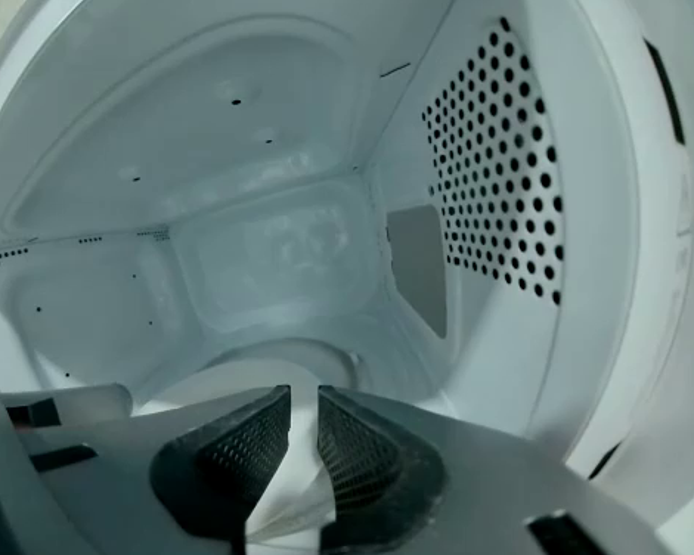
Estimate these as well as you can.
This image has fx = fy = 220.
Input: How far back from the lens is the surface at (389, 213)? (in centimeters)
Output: 18.3 centimeters
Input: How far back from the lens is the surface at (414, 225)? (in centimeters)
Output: 13.1 centimeters
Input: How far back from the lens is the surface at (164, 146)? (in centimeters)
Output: 10.4 centimeters
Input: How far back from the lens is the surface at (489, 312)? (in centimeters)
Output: 7.2 centimeters
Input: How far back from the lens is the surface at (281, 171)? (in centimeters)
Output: 21.0 centimeters
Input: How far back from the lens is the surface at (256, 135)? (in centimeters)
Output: 13.7 centimeters
